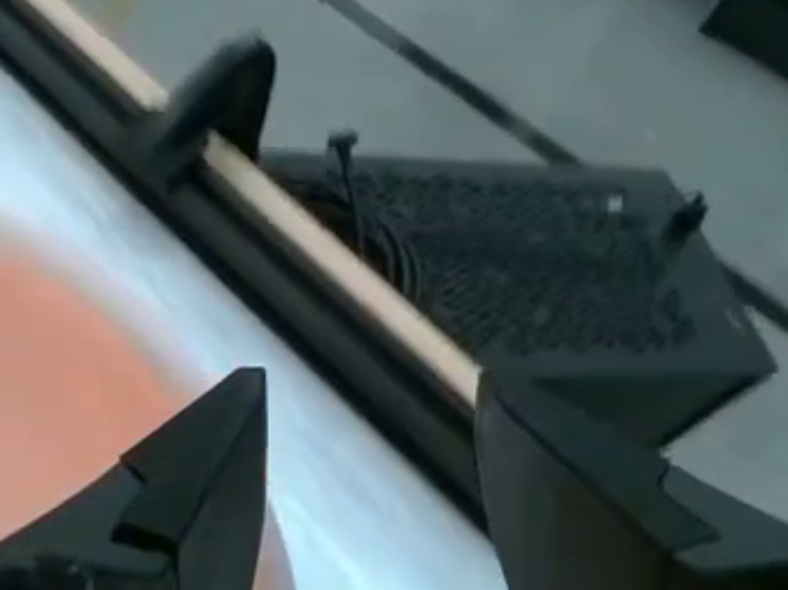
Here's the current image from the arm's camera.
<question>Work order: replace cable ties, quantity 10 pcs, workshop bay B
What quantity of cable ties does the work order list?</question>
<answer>10 pcs</answer>
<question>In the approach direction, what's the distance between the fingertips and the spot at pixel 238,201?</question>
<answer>0.204 m</answer>
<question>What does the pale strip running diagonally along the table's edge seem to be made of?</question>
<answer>It seems to be made of light-coloured wood.</answer>
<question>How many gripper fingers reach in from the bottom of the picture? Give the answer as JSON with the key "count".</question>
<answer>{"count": 2}</answer>
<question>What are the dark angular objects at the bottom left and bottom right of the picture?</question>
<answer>Gripper fingers</answer>
